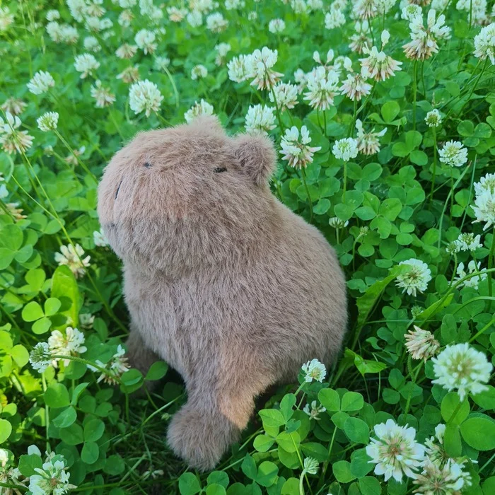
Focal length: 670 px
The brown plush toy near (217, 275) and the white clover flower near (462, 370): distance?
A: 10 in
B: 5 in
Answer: B
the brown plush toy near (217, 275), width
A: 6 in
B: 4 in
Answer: B
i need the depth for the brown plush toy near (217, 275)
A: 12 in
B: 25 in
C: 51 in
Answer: A
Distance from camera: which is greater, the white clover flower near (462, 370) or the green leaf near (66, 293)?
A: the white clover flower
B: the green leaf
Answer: B
